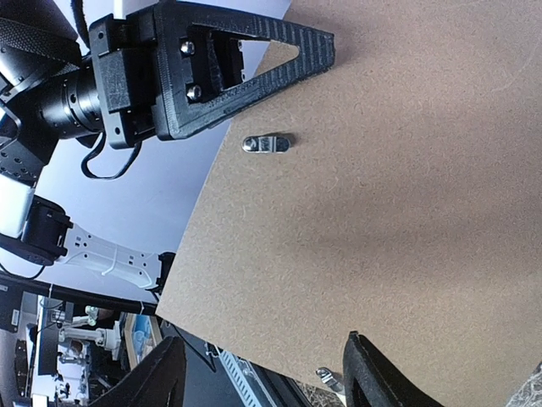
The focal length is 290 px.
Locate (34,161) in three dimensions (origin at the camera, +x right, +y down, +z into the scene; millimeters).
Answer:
(-179, -33, 176)

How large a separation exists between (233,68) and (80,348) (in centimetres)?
369.9

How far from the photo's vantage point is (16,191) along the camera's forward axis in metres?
0.221

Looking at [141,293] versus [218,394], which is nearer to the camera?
[218,394]

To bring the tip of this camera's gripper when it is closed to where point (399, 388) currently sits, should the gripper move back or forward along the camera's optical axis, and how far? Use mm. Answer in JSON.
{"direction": "back", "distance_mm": 35}

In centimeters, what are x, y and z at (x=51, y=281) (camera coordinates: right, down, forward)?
(-59.0, 21.6, 63.8)

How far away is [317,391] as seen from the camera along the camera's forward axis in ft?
1.065

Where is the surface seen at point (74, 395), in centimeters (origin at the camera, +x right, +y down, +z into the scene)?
(-212.6, 214.6, 227.9)

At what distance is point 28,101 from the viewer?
155 millimetres

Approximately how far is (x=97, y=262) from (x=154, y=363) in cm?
43.6

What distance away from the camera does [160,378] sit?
7.3cm

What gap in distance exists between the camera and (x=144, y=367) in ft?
0.229

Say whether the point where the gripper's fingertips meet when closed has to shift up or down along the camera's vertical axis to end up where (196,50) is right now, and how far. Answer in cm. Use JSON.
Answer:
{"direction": "up", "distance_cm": 12.4}

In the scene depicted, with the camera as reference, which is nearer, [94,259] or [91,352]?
[94,259]

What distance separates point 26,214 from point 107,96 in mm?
293

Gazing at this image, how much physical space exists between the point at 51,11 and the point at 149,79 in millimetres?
90

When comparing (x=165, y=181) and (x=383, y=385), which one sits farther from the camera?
(x=165, y=181)

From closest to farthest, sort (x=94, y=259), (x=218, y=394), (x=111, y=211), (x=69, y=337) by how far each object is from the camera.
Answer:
(x=94, y=259) → (x=218, y=394) → (x=111, y=211) → (x=69, y=337)

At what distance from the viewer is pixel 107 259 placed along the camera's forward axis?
44.2 centimetres

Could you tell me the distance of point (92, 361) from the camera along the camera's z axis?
8.395ft

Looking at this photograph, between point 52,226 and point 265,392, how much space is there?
0.424 meters

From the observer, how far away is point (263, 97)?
12.7 centimetres

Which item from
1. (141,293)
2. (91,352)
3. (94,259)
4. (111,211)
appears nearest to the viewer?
(94,259)

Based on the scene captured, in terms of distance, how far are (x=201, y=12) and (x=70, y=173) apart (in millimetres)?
632

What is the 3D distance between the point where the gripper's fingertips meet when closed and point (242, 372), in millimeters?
436

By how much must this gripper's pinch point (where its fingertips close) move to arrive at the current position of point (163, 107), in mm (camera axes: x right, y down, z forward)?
(-49, -99, 36)

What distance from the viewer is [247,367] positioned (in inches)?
17.53
